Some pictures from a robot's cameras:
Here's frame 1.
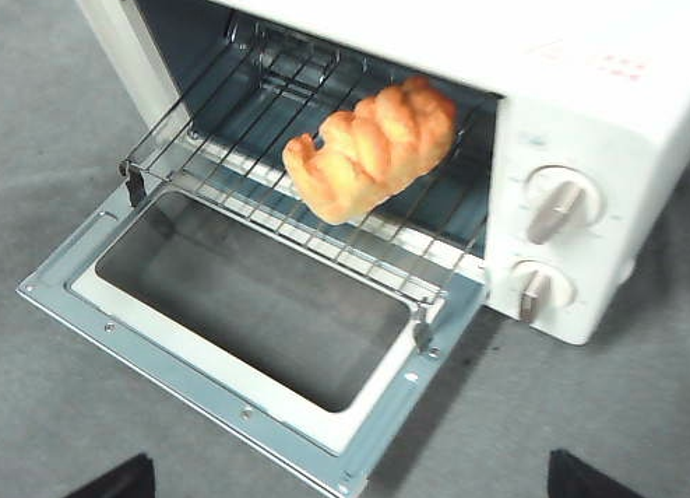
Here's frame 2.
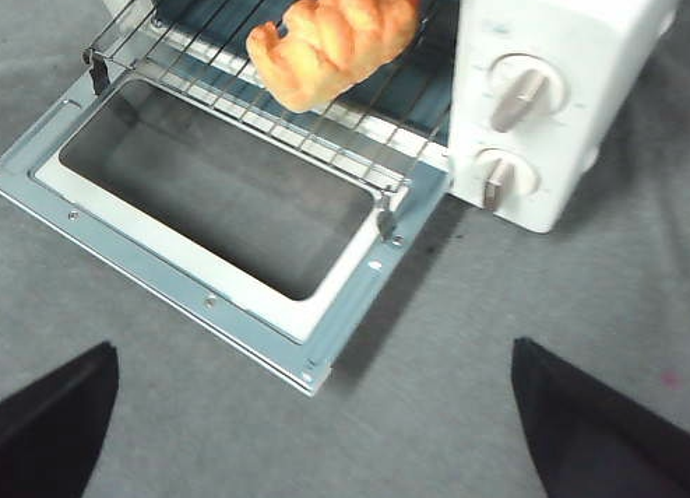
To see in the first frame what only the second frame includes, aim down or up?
down
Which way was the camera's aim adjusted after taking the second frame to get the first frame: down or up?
up
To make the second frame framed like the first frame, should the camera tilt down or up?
up
